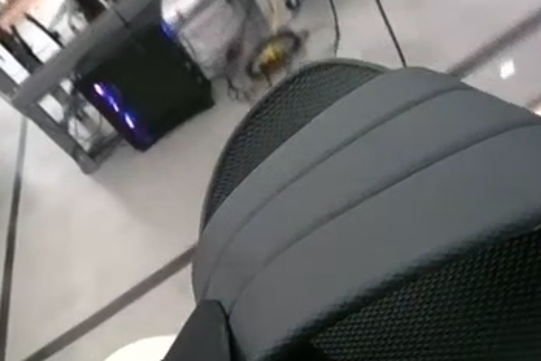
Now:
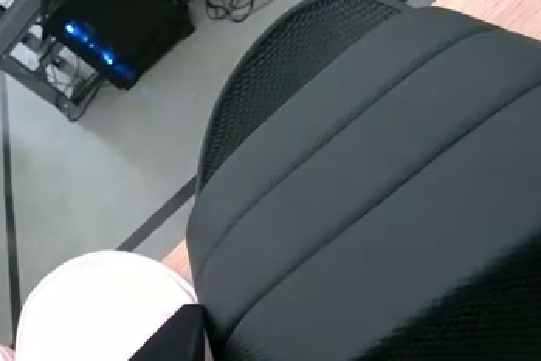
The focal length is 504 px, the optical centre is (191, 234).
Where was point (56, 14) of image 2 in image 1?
[88, 76]
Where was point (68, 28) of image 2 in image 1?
[97, 88]
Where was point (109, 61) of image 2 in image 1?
[129, 123]
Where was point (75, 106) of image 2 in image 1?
[90, 159]
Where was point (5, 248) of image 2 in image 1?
out of view
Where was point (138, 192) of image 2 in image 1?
[140, 251]
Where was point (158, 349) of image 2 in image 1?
on the gripper
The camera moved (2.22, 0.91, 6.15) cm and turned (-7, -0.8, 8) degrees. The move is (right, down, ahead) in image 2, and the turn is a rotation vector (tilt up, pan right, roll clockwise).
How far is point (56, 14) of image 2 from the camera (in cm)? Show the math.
Same point in image 1: (88, 76)
Lens distortion: small
With the camera's turn undone = (88, 76) rotated by (7, 0.8, -8) degrees = (64, 23)
Shift in y = 23 - 14 = 9 px, too small to triangulate
Depth by eye ≈ 209.0 cm
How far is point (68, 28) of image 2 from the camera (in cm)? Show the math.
Same point in image 1: (97, 88)
Lens distortion: small
With the camera's turn undone = (97, 88) rotated by (7, 0.8, -8) degrees = (76, 34)
Shift in x = 76 - 68 = 8 px, too small to triangulate
Depth by eye ≈ 213.9 cm
